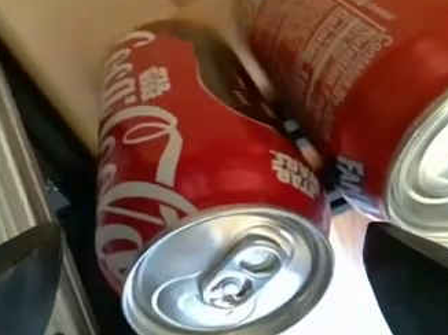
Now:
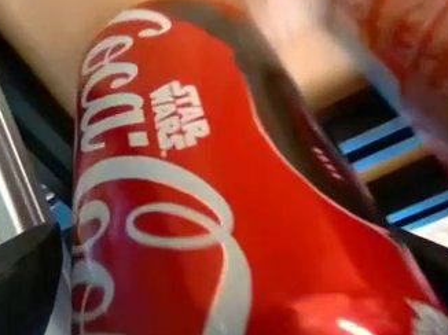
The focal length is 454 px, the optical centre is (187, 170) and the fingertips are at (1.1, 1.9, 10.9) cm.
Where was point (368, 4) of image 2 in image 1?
[252, 22]
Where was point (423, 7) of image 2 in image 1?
[273, 22]
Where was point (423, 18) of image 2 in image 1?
[272, 29]
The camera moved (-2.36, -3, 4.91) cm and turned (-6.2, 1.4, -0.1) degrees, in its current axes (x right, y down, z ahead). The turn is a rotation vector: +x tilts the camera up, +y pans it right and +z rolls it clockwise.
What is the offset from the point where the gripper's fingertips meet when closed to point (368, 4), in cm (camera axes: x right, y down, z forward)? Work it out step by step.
Match in image 1: (252, 22)
Lens distortion: small
Without the rotation = (252, 22) rotated by (6.2, -1.4, 0.1) degrees = (244, -34)
Disparity in x = 244 − 368 = -124 px
Pixels from centre = 244 − 187 = 57 px
Depth = (focal length × move right − pixels from centre × move ahead) / disparity = (454 × (-2.36) − 57 × 4.91) / (-124) = (-1071.44 − 279.87) / (-124) = -1351.31 / (-124) = 10.9 cm
Right of the camera = (x − centre x) × depth / focal length = (368 − 187) × 10.9 / 454 = 4.3 cm
Down from the camera = (y − centre y) × depth / focal length = (4 − 170) × 10.9 / 454 = -4.0 cm
From the fingertips = (right, down, depth) − fingertips = (4.3, -4.0, 10.9) − (1.1, 1.9, 10.9) = (3.2, -5.9, 0.0) cm
Between the fingers? no
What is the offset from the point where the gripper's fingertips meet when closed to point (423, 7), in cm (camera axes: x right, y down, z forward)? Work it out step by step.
Match in image 1: (273, 22)
Lens distortion: small
Without the rotation = (273, 22) rotated by (6.2, -1.4, 0.1) degrees = (265, -34)
Disparity in x = 265 − 423 = -158 px
Pixels from centre = 265 − 187 = 78 px
Depth = (focal length × move right − pixels from centre × move ahead) / disparity = (454 × (-2.36) − 78 × 4.91) / (-158) = (-1071.44 − 382.98) / (-158) = -1454.42 / (-158) = 9.2 cm
Right of the camera = (x − centre x) × depth / focal length = (423 − 187) × 9.2 / 454 = 4.8 cm
Down from the camera = (y − centre y) × depth / focal length = (7 − 170) × 9.2 / 454 = -3.3 cm
From the fingertips = (right, down, depth) − fingertips = (4.8, -3.3, 9.2) − (1.1, 1.9, 10.9) = (3.7, -5.2, -1.7) cm
Between the fingers? no
